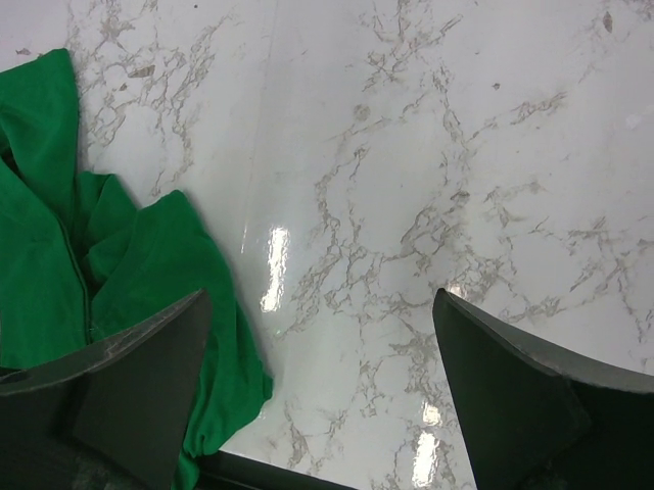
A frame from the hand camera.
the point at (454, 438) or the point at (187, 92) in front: The point at (454, 438)
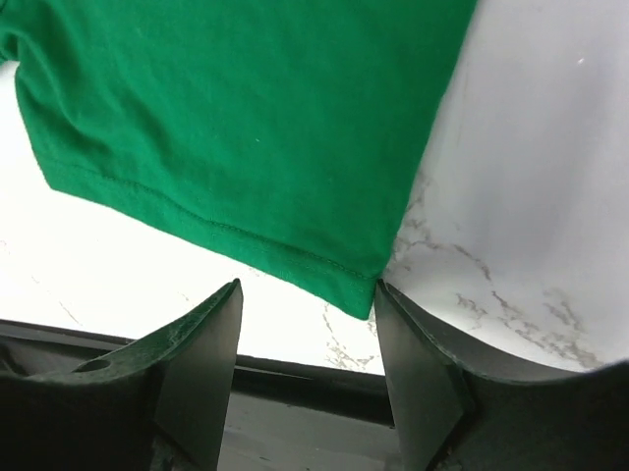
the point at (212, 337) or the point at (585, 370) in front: The point at (212, 337)
